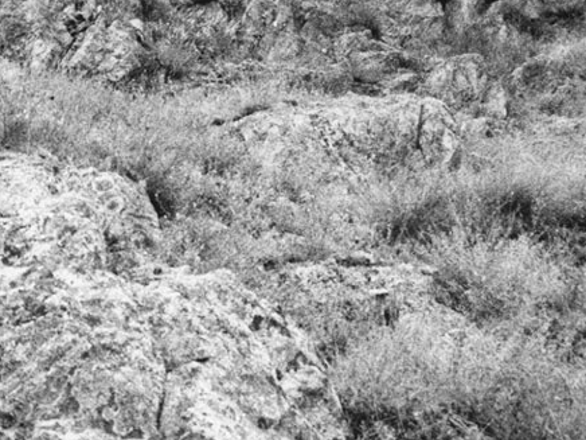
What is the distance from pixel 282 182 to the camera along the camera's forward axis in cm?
557

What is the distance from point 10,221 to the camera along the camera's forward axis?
3716mm

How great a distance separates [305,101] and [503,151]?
62.4 inches

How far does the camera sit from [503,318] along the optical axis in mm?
4407

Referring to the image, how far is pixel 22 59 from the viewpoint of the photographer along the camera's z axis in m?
7.04

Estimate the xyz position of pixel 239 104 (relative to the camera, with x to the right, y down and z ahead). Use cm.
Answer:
(-42, -91, 662)

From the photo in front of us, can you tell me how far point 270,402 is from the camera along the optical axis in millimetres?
3276

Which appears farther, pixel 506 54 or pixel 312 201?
pixel 506 54

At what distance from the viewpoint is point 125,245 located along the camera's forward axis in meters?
3.96

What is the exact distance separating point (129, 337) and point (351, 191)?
8.98 feet

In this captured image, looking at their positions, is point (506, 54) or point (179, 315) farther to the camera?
point (506, 54)

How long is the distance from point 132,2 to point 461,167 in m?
3.88

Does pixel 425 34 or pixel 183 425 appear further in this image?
pixel 425 34

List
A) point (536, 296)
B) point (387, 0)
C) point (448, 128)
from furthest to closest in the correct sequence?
point (387, 0) → point (448, 128) → point (536, 296)

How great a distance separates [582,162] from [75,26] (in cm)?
454

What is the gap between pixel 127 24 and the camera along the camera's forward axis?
7691 mm

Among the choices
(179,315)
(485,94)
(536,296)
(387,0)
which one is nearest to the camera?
(179,315)

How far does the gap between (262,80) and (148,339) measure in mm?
4773

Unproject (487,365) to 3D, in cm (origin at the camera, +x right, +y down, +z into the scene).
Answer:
(82, 61, 369)

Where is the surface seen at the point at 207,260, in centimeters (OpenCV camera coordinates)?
(-43, 20, 430)

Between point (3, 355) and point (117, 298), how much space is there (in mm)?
508

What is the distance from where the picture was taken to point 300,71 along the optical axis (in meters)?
7.91

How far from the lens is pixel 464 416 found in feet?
11.6
